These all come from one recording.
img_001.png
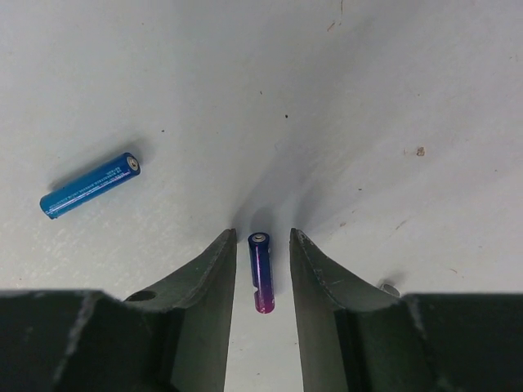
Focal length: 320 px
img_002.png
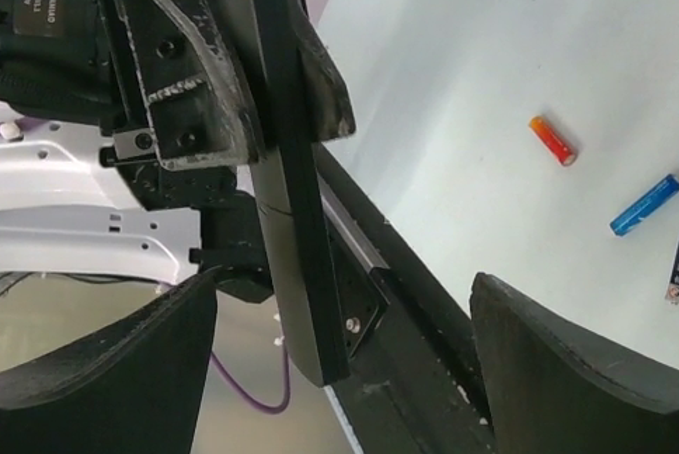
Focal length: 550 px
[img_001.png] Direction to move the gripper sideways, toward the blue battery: left.
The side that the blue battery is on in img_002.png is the right.
